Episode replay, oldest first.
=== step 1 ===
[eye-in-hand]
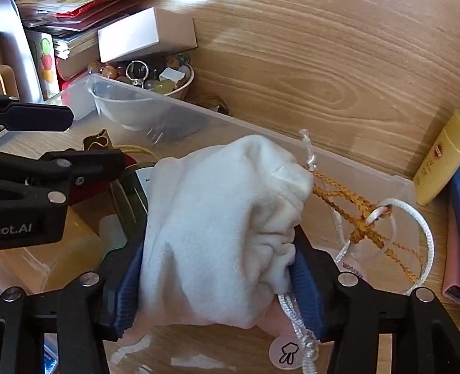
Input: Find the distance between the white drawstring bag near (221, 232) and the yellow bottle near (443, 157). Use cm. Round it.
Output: 24
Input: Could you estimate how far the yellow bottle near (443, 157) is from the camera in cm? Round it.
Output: 20
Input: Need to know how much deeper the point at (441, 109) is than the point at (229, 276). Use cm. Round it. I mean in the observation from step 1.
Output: 13
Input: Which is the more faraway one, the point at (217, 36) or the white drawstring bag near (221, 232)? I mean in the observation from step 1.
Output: point at (217, 36)
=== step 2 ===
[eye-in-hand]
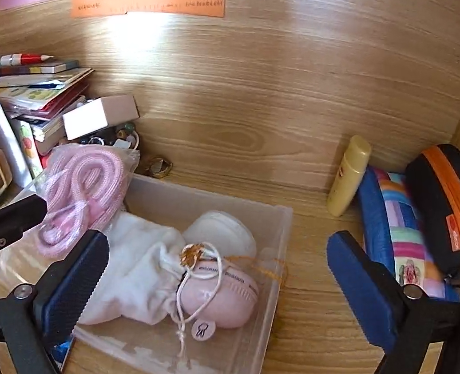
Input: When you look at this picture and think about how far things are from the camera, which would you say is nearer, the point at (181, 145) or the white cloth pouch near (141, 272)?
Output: white cloth pouch near (141, 272)
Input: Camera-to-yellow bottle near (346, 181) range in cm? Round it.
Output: 30
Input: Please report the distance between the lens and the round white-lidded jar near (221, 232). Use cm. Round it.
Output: 23
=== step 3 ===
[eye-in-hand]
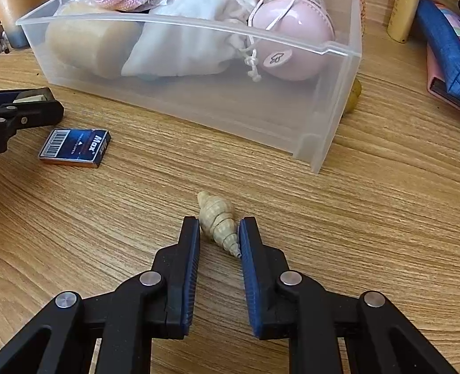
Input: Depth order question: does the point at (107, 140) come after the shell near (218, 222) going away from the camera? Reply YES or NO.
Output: YES
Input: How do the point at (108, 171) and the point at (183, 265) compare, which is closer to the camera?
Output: point at (183, 265)
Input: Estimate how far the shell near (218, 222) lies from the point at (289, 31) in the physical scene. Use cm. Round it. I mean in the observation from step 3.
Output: 12
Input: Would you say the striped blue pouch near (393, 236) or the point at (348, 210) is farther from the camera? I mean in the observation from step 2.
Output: point at (348, 210)
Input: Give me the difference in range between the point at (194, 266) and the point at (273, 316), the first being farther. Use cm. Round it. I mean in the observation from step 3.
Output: 2
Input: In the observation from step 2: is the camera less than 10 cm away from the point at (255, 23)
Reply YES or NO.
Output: NO
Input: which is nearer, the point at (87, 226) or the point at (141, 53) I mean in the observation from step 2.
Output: point at (87, 226)
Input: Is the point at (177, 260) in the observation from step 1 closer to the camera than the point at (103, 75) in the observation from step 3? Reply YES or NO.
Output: YES
